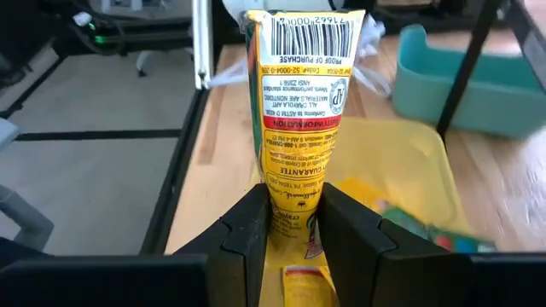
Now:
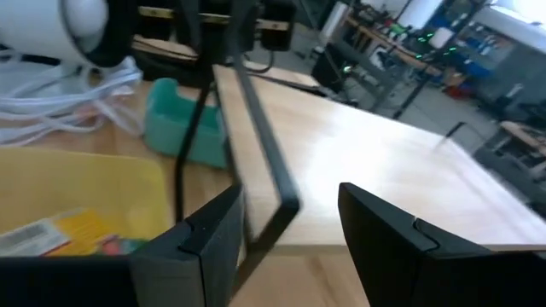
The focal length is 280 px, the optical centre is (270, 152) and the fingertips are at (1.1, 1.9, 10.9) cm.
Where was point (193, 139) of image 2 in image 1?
[462, 96]
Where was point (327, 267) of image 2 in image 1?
out of view
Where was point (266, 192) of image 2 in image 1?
out of view
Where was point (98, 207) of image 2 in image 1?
[359, 177]
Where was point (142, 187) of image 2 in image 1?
[408, 157]
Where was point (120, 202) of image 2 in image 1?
[381, 173]
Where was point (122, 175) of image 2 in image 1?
[385, 142]
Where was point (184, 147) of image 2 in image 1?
[449, 107]
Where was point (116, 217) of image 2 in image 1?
[377, 189]
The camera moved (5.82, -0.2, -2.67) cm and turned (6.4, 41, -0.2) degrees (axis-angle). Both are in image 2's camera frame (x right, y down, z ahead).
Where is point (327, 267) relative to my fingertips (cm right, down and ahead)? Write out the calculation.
In image 1: out of view, so can't triangulate
Depth ~ 33.4 cm
Right of the camera = (x - centre x) * depth / focal length = (327 - 270) * 33.4 / 280 = 6.8 cm
Down from the camera = (y - centre y) * depth / focal length = (267 - 152) * 33.4 / 280 = 13.7 cm
Offset = (right, down, depth) - fingertips = (6.8, 13.7, 33.4) - (1.1, 1.9, 10.9) = (5.7, 11.8, 22.5) cm
Would closing now pinch that exact spot? no
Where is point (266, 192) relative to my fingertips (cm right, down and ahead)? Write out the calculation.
In image 1: out of view, so can't triangulate
Depth ~ 15.6 cm
Right of the camera = (x - centre x) * depth / focal length = (266 - 270) * 15.6 / 280 = -0.2 cm
Down from the camera = (y - centre y) * depth / focal length = (192 - 152) * 15.6 / 280 = 2.2 cm
Offset = (right, down, depth) - fingertips = (-0.2, 2.2, 15.6) - (1.1, 1.9, 10.9) = (-1.3, 0.3, 4.7) cm
Would closing now pinch that exact spot? no
